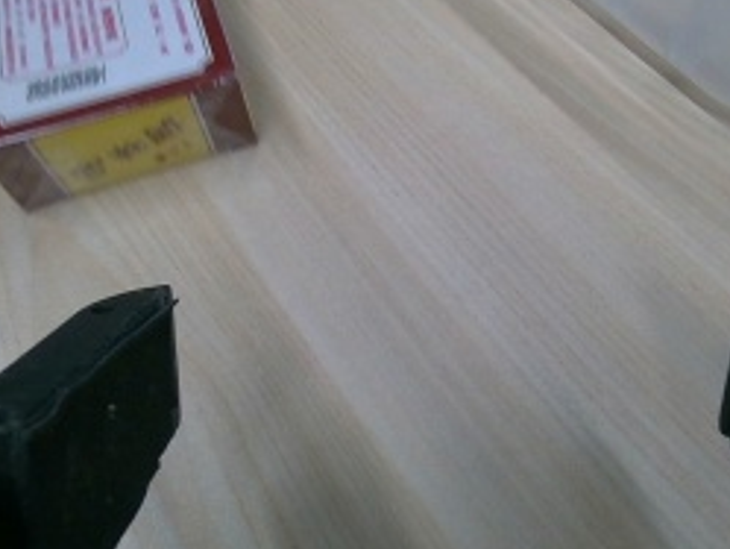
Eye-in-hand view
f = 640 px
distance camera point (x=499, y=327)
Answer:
roughly 13.4 centimetres
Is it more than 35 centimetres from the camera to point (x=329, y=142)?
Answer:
no
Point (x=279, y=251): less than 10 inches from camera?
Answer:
yes
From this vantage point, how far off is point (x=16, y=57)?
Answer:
roughly 14.6 centimetres
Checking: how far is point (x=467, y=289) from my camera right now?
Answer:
roughly 13.9 centimetres
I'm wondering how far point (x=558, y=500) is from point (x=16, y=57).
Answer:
roughly 15.0 centimetres
